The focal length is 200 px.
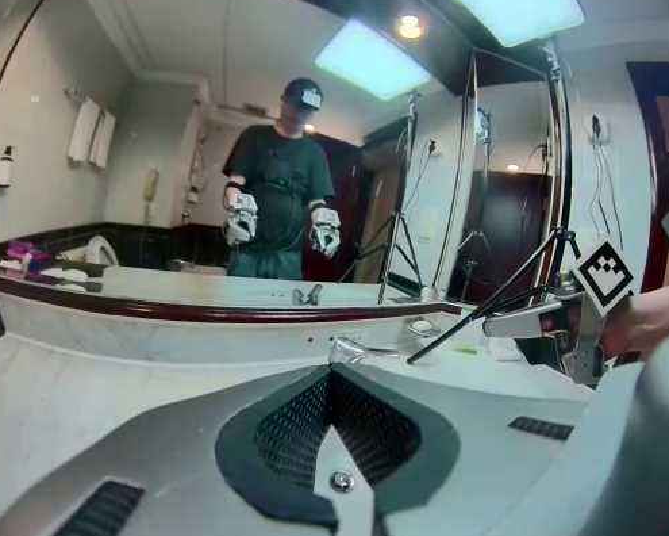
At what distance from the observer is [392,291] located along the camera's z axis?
1154 millimetres

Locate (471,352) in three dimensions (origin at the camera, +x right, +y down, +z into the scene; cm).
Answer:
(45.7, 28.6, 58.7)

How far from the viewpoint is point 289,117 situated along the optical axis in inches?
32.02

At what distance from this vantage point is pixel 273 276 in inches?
37.94

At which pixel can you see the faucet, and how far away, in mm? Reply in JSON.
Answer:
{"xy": [362, 351], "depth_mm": 345}

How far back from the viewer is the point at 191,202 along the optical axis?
169.8 cm

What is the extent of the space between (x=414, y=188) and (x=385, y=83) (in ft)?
1.96

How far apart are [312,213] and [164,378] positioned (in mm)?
793

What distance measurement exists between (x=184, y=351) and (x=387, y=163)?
2089mm

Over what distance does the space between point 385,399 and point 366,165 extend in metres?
2.25

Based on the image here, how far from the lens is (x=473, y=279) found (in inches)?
33.33

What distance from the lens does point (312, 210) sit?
95.5 cm

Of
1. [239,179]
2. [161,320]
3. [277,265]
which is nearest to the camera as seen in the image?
[161,320]

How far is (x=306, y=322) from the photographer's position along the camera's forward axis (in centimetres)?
41.6

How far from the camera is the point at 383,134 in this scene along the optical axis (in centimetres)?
180.1

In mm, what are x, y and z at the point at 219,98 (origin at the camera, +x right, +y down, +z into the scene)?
(-999, -1481, 1299)

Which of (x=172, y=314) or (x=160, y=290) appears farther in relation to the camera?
(x=160, y=290)

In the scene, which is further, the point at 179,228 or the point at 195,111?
the point at 179,228
